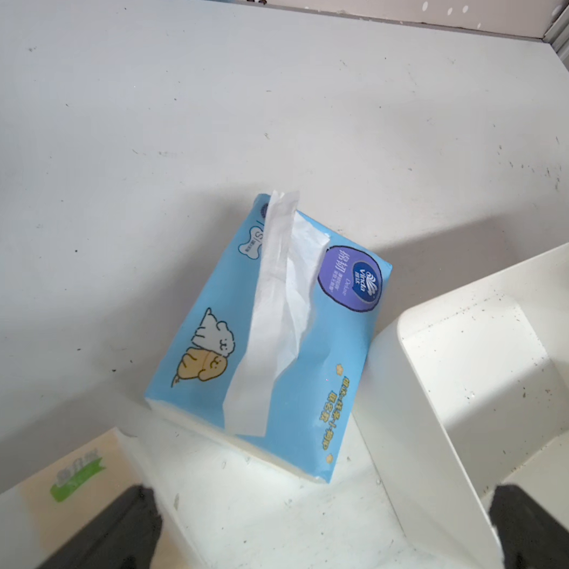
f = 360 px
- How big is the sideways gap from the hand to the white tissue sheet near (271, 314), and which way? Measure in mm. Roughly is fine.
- Left by 25 millimeters
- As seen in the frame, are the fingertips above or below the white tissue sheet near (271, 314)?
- Below
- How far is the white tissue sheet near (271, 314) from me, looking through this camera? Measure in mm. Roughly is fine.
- 165 millimeters
